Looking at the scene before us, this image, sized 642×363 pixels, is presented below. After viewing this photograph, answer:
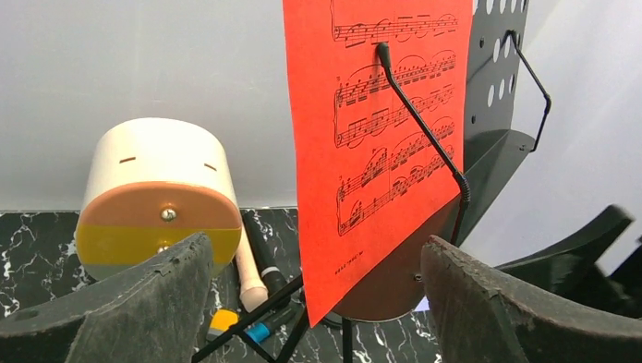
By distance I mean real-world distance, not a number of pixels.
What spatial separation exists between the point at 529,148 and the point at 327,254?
0.34 m

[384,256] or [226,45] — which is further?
[226,45]

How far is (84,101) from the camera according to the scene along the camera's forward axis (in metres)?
0.66

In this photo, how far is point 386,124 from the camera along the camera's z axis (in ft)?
0.73

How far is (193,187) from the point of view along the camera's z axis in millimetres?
547

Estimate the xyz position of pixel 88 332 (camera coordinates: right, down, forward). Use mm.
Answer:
(-41, 27, 69)

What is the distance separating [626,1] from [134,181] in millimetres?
922

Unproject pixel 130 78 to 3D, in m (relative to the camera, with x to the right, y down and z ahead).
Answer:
(-0.316, -0.172, 0.665)

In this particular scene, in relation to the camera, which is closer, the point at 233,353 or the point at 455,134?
the point at 455,134

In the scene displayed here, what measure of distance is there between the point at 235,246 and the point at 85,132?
33.3 centimetres

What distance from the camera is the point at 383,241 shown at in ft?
0.80

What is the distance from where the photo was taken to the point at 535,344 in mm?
69

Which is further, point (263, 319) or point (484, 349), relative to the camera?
point (263, 319)

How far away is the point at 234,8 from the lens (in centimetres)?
66.2

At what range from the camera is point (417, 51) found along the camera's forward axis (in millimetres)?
236

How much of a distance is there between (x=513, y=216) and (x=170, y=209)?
2.572ft

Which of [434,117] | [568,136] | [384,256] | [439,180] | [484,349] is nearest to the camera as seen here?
[484,349]

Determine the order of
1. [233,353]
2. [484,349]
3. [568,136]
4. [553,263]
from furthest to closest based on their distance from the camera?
[568,136], [233,353], [553,263], [484,349]

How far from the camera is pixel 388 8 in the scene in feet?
0.66

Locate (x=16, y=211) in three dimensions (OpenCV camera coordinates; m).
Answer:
(-0.547, 0.053, 0.709)

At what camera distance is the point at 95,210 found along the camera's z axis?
0.52 meters

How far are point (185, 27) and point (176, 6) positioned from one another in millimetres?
34

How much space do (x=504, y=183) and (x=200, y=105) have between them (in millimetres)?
567
